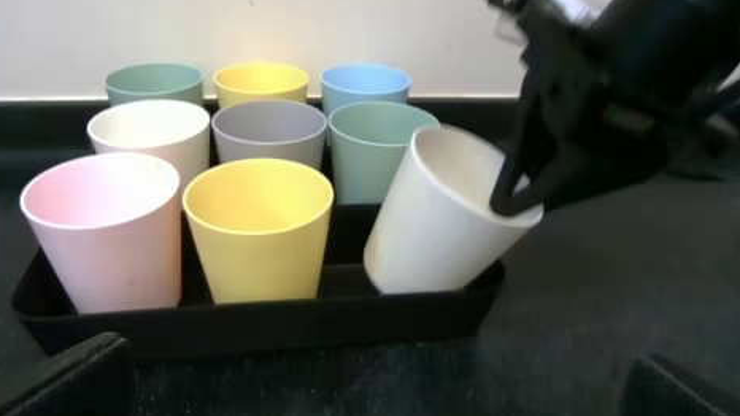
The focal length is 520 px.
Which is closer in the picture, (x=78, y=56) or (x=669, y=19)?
(x=669, y=19)

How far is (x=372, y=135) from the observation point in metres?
0.38

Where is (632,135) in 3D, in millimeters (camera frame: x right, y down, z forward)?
(104, -28, 207)

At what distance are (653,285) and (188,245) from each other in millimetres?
312

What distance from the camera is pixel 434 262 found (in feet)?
0.88

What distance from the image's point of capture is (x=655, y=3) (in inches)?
7.73

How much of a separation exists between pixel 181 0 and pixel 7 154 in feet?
0.68

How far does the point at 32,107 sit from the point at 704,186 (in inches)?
24.03

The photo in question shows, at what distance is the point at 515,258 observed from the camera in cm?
37.5

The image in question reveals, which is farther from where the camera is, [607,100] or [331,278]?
[331,278]

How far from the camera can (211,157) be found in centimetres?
36.6

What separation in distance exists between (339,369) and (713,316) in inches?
9.72

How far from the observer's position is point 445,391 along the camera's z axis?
0.888 feet

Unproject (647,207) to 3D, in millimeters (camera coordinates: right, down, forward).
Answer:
(239, -1, 451)

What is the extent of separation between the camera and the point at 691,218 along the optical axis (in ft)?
1.45

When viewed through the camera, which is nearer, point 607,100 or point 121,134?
point 607,100

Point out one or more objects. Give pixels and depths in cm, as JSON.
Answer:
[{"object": "tray", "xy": [251, 326], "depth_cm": 26.5}]

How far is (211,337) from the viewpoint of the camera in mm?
266
